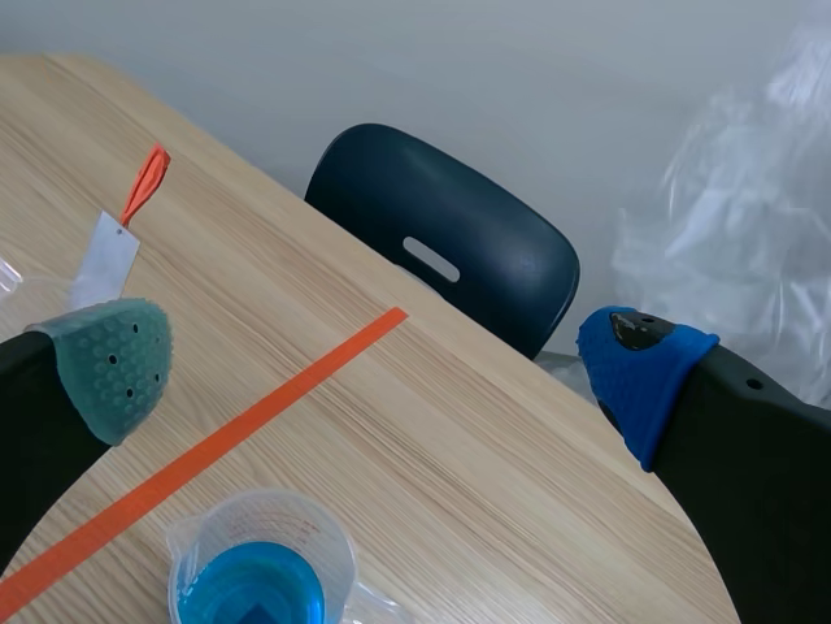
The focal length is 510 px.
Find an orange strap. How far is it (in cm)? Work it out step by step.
Position in the image: (151, 174)
Endpoints: (123, 224), (164, 151)
Apparent size = √((164 − 123)² + (224 − 151)²) = 84 px
True size ≈ 5.3 cm
Depth = focal length × true size / apparent size = 510 × 5.3 / 84 = 32.2 cm
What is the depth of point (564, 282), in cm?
67.2
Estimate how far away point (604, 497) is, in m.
0.476
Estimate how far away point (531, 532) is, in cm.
42.2
